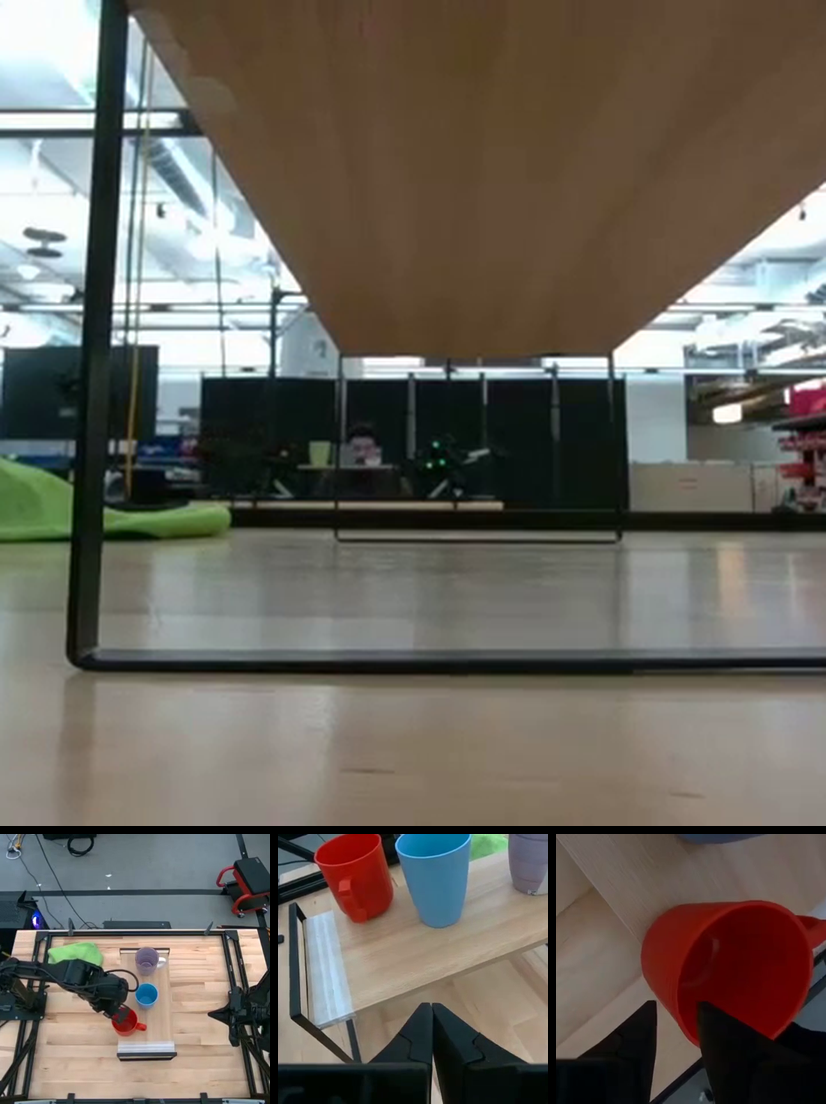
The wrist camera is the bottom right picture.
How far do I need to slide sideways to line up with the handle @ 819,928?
9.3 centimeters to the right

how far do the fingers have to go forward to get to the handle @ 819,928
approximately 5.5 centimeters

